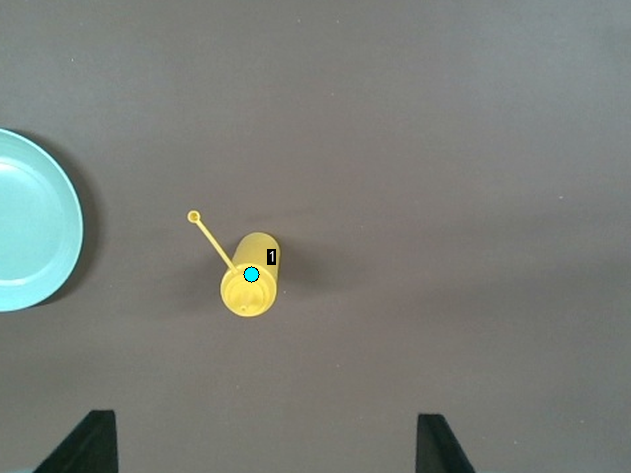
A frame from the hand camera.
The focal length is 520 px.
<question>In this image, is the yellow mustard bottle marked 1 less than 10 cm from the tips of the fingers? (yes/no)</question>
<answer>No.</answer>
